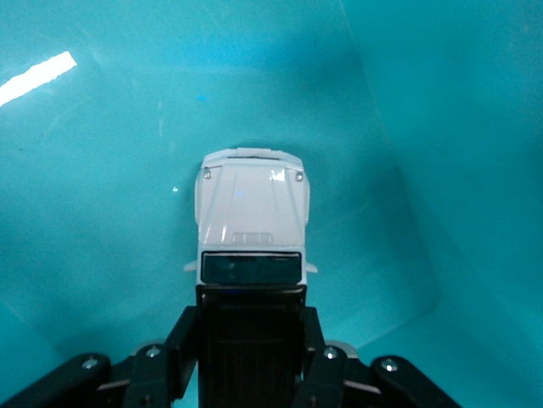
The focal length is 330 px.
Comparing point 296,374 and point 235,103, the more distant object is point 235,103.
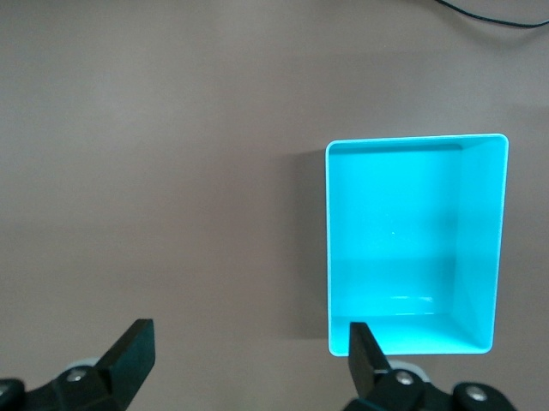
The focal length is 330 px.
Comparing point 415,382 and point 106,28, the more distant object is point 106,28.
